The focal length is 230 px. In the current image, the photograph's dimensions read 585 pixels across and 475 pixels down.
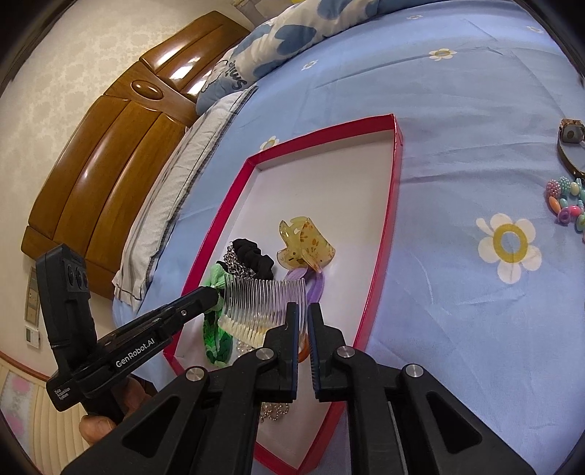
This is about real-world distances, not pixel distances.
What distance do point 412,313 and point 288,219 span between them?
14.7cm

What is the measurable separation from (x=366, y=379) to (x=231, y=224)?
25.7cm

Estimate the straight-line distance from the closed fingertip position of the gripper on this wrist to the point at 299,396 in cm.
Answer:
6.4

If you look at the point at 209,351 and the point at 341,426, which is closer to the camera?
the point at 341,426

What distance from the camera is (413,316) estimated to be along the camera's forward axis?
11.4 cm

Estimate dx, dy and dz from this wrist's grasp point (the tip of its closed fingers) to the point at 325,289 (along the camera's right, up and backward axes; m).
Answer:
(0.019, 0.008, -0.031)

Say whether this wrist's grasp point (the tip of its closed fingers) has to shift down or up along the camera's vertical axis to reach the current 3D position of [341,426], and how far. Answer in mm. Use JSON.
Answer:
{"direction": "down", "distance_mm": 72}

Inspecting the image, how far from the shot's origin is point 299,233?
14.8 centimetres

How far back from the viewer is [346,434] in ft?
0.329

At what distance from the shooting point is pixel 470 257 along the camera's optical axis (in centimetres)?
10.5

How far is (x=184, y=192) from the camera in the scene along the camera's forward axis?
1.628 ft

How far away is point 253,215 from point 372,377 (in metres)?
0.234

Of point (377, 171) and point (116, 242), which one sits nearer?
point (377, 171)

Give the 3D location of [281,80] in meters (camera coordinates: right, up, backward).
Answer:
(-0.043, 0.461, -0.481)

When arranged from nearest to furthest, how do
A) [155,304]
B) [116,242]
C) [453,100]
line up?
[453,100] → [155,304] → [116,242]

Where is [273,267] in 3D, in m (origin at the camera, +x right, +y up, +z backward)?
(-0.022, -0.015, -0.203)

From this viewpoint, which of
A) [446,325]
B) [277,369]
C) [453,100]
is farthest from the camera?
[453,100]

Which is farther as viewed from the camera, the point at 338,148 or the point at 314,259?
the point at 338,148

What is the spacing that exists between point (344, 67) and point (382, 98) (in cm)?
18.4

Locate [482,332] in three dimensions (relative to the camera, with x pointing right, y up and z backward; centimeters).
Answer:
(9.9, -4.4, -8.4)

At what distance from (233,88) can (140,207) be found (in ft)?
1.918

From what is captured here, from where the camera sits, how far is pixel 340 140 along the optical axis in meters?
0.215

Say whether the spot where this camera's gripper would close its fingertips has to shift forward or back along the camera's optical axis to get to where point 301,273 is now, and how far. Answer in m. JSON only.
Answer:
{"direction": "forward", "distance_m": 0.033}

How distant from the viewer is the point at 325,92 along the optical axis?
299 millimetres

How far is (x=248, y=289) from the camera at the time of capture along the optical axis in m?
0.164

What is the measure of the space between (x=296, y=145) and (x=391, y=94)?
13.7 centimetres

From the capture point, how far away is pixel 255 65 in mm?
574
